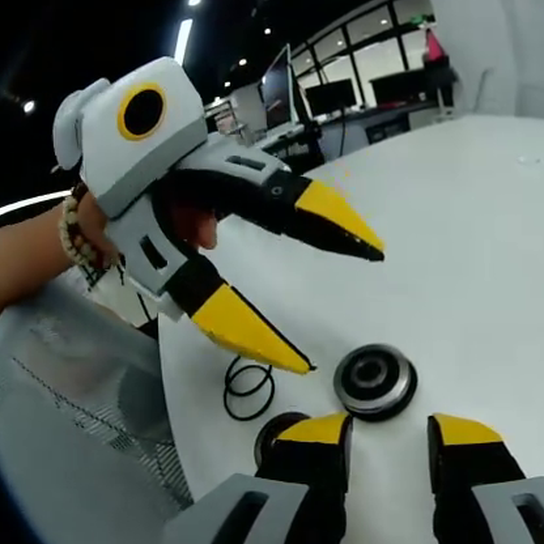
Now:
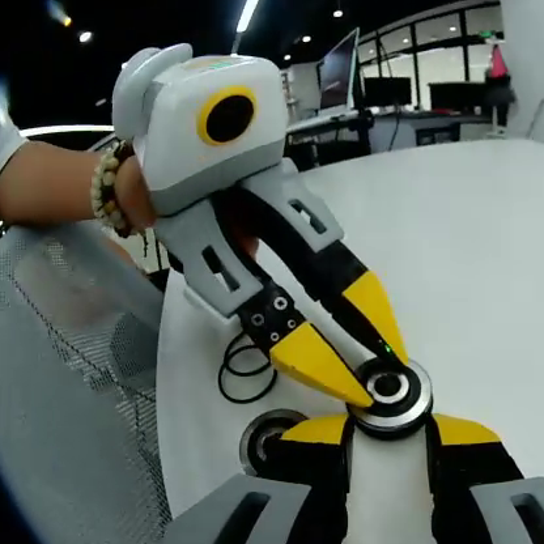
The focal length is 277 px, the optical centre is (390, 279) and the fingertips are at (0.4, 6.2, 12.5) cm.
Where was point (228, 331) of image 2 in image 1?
[224, 356]
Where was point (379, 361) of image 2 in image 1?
[359, 352]
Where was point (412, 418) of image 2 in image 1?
[396, 395]
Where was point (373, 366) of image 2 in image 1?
[354, 357]
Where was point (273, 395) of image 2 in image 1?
[275, 404]
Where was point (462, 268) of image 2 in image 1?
[425, 252]
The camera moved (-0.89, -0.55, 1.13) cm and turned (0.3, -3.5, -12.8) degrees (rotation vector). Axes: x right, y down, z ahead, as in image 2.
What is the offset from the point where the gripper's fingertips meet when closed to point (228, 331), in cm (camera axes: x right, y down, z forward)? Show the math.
Match in image 1: (224, 356)
Lens distortion: too large to triangulate
Estimated depth ≈ 18.2 cm
Right of the camera ≈ -12.3 cm
Down from the camera ≈ 4.0 cm
From the fingertips = (right, down, depth) - fingertips = (-12.3, 4.0, 18.2) - (0.4, 6.2, 12.5) = (-12.7, -2.2, 5.7) cm
If I closed now, would that point be between the fingertips? no
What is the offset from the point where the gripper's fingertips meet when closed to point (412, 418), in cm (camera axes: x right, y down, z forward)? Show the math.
Match in image 1: (396, 395)
Lens distortion: too large to triangulate
Estimated depth ≈ 11.1 cm
Right of the camera ≈ 1.0 cm
Down from the camera ≈ 6.1 cm
From the fingertips = (right, down, depth) - fingertips = (1.0, 6.1, 11.1) - (0.4, 6.2, 12.5) = (0.6, -0.1, -1.4) cm
If I closed now, would that point be between the fingertips? yes
